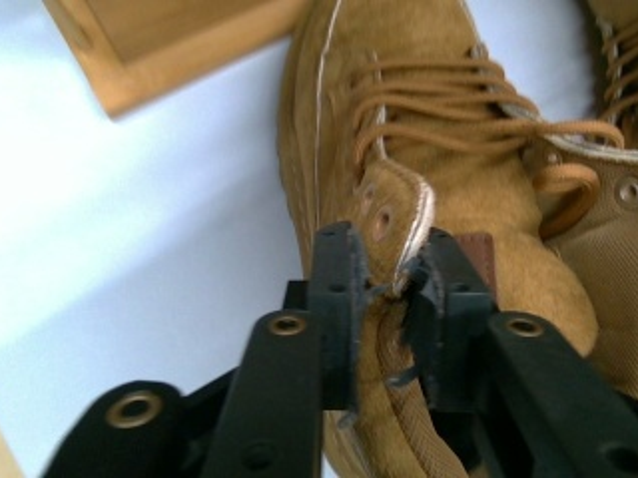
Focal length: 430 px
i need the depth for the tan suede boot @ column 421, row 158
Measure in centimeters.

16.5 centimeters

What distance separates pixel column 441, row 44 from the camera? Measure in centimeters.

18.9 centimeters

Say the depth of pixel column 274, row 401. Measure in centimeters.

5.7 centimeters

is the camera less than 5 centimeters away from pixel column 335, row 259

nope

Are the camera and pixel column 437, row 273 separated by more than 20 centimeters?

nope

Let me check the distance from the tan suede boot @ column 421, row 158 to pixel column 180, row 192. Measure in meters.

0.141 meters

